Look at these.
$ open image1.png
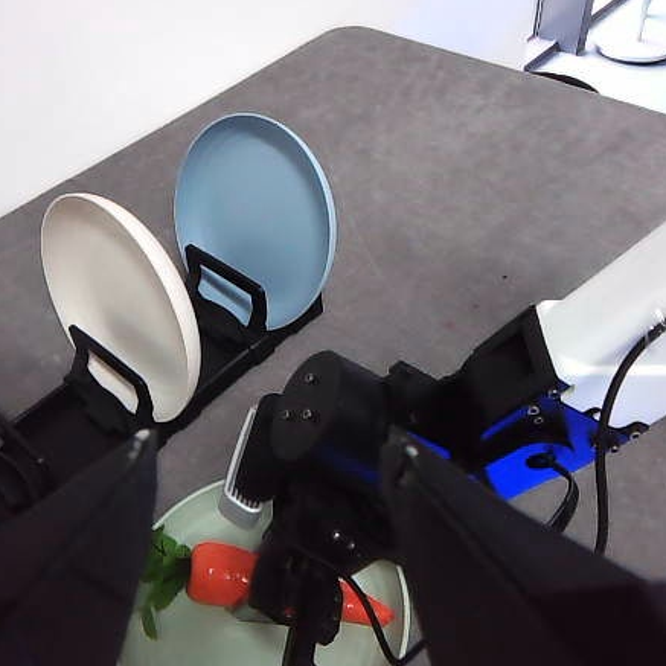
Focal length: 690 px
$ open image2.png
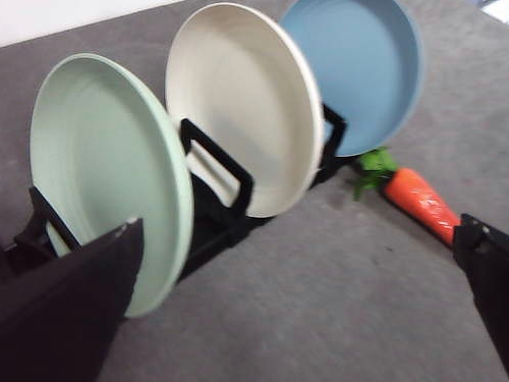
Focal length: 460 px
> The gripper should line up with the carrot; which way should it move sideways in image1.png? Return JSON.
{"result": "left"}
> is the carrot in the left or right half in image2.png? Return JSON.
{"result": "right"}
